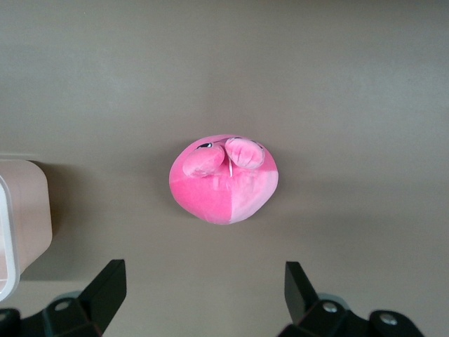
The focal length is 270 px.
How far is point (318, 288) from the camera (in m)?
0.583
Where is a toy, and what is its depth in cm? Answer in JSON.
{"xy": [223, 178], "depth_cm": 38.7}
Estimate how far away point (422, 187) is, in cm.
54.6
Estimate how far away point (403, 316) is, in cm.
10.1
